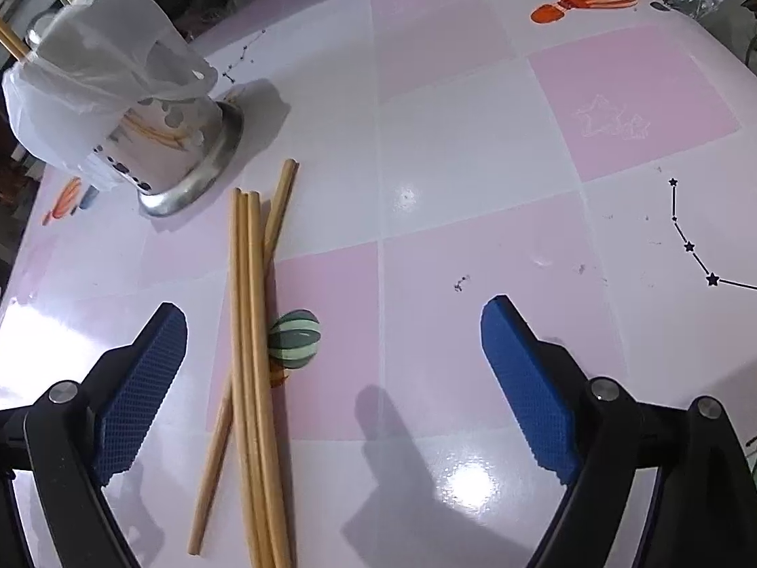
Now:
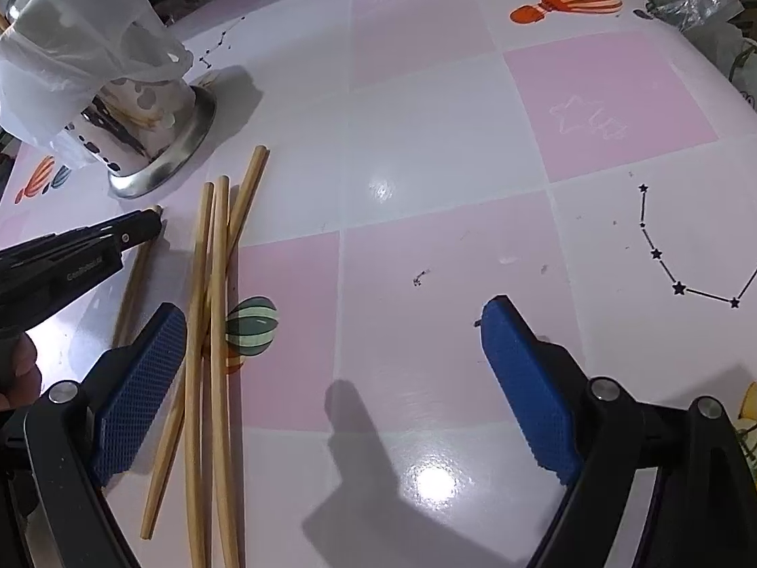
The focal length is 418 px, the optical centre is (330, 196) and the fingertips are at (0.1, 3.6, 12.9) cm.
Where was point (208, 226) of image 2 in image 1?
[241, 241]
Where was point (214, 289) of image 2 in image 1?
[252, 304]
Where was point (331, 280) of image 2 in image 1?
[372, 290]
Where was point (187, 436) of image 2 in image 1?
[238, 450]
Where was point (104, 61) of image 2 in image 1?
[130, 82]
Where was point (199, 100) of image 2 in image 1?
[226, 116]
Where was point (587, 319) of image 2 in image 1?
[623, 316]
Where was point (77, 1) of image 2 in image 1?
[99, 23]
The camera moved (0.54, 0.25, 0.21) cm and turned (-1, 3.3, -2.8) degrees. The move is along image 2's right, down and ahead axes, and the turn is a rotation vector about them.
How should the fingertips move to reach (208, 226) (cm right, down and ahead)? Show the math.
Same point in image 1: (241, 241)
Lens distortion: small
With the camera's turn undone = (241, 241) rotated by (1, -3.3, 2.8) degrees = (214, 229)
Parallax in x = 214 - 208 = 6 px, too small to triangulate
Estimated depth ≈ 23.4 cm
Right of the camera ≈ -7.1 cm
Down from the camera ≈ 1.7 cm
Offset = (right, down, depth) - fingertips = (-7.1, 1.7, 23.4) - (0.1, 3.6, 12.9) = (-7.2, -1.9, 10.5) cm
Between the fingers? no
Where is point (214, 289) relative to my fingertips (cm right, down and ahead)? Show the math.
Same point in image 1: (252, 304)
Lens distortion: too large to triangulate
Estimated depth ≈ 20.1 cm
Right of the camera ≈ -5.9 cm
Down from the camera ≈ 4.7 cm
Offset = (right, down, depth) - fingertips = (-5.9, 4.7, 20.1) - (0.1, 3.6, 12.9) = (-6.0, 1.1, 7.2) cm
Between the fingers? no
